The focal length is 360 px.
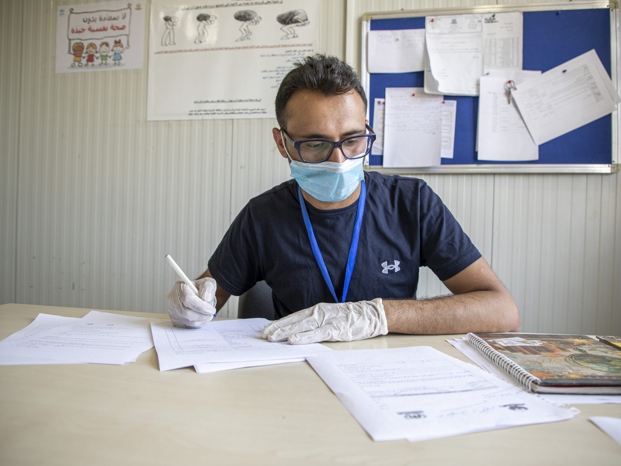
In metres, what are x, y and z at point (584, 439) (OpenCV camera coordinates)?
(0.34, 0.26, 0.45)

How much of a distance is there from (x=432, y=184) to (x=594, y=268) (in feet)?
2.84

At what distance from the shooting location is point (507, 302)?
1046 millimetres

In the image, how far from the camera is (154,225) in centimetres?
216

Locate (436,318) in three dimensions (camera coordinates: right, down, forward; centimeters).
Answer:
(33, 22, 94)

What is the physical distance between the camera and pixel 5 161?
2.35 m

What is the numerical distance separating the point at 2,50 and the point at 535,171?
3.22 metres

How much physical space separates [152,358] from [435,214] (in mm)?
986

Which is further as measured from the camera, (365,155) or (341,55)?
(341,55)

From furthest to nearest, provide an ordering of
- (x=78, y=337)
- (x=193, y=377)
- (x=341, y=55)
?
(x=341, y=55)
(x=78, y=337)
(x=193, y=377)

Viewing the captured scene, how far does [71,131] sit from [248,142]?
116 cm

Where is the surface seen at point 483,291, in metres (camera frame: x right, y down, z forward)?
(0.53, 0.18, 1.10)

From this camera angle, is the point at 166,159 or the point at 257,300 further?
the point at 166,159

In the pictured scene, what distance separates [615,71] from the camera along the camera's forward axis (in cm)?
168

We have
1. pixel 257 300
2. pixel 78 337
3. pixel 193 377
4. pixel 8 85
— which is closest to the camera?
pixel 193 377

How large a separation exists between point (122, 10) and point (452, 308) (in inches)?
96.2

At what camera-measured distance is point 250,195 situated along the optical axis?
6.72 ft

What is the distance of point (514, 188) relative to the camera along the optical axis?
1.80m

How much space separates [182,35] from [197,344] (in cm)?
195

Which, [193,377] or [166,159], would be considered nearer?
[193,377]

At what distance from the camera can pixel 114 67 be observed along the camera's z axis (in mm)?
2190

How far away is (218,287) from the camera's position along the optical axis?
4.55 ft

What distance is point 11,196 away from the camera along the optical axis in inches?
92.0
